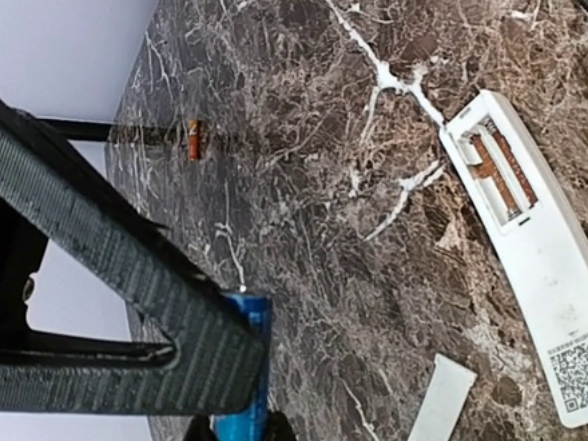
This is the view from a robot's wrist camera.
Question: how far away is the surface at (124, 275) from the surface at (118, 376)
Use inches.
Answer: Around 0.7 inches.

Question: Please report the distance between the lens and the surface at (544, 440). Use inches.
Answer: Around 7.1 inches.

Question: What's the z-distance of the surface at (386, 151) from the camera? Use inches.
Answer: Around 10.5 inches.

